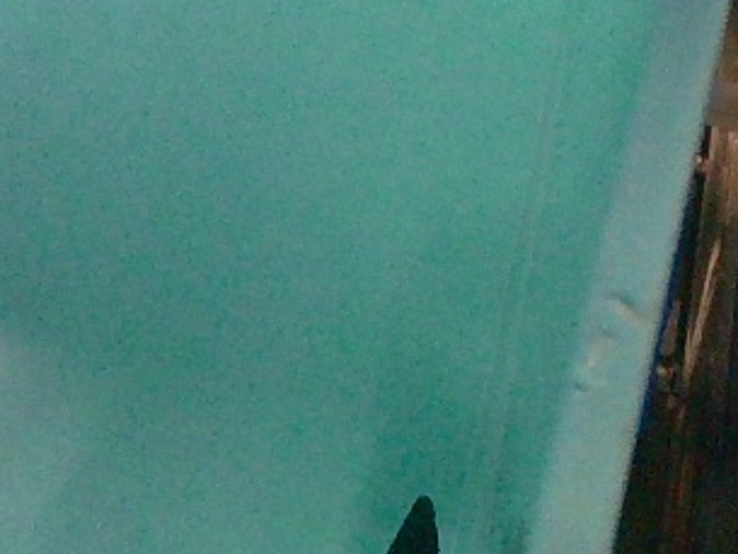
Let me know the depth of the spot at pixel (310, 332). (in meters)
0.157
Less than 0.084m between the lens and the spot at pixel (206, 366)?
nope
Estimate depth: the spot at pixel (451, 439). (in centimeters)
16.3
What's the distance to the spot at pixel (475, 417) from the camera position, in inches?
6.6
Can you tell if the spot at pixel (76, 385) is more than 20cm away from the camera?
nope
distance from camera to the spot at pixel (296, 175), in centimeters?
16.3
